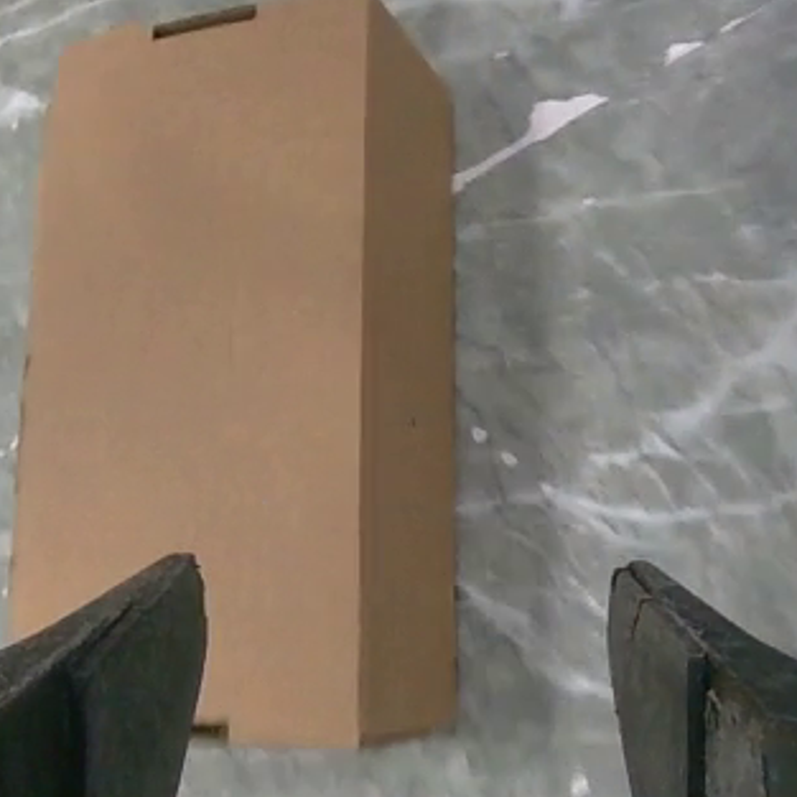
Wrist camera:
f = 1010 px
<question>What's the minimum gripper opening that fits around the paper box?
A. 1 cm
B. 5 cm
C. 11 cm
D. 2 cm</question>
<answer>C</answer>
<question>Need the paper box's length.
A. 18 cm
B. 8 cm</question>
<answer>A</answer>
